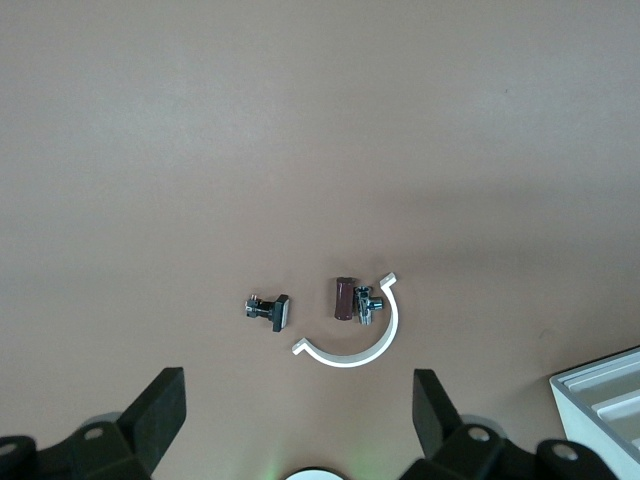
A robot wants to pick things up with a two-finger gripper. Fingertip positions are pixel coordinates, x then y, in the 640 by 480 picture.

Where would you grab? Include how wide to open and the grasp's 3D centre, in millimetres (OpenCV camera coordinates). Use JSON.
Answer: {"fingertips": [[373, 327], [391, 354]], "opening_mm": 56, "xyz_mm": [95, 155, 621]}

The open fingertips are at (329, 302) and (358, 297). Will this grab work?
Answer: Yes

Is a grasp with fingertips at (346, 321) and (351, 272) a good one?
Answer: Yes

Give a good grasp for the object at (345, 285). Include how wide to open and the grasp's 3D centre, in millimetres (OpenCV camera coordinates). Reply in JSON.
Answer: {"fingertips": [[328, 295], [359, 298]], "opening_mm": 47, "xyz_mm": [32, 81, 602]}

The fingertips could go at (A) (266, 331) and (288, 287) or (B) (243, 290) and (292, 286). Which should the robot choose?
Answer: A

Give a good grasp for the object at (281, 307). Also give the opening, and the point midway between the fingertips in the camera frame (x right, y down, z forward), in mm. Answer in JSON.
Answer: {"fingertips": [[264, 327], [283, 283]], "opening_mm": 80, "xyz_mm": [-76, 96, 604]}

